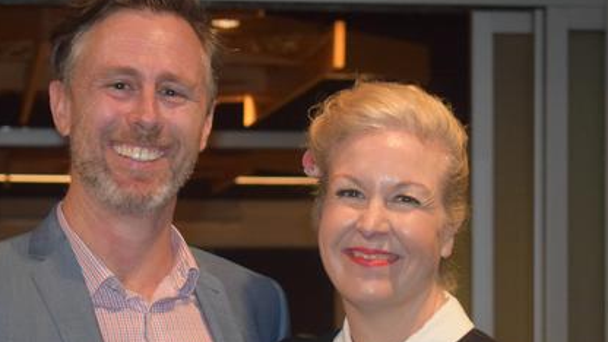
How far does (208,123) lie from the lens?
97.5 inches

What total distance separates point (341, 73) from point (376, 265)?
9.67 ft

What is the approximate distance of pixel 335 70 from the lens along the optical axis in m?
5.11

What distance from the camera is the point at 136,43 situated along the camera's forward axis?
234 centimetres

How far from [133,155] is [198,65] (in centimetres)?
22

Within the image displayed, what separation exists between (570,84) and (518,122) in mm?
200

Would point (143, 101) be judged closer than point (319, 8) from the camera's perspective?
Yes

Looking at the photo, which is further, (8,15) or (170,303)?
(8,15)

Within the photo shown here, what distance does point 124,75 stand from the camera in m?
2.33

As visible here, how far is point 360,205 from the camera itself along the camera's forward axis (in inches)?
88.2

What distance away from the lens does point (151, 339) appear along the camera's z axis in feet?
7.53

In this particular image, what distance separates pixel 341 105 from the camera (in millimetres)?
2308

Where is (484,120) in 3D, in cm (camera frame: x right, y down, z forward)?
(57, -16, 433)

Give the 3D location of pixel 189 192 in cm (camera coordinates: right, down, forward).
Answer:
(-53, 10, 626)

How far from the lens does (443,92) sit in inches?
193

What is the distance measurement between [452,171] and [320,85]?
302cm

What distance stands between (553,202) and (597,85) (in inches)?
15.5

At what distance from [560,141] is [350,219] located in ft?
7.19

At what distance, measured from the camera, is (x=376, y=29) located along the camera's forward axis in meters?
4.81

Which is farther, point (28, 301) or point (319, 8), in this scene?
point (319, 8)

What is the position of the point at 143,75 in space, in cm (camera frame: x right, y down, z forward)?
(-27, -16, 233)
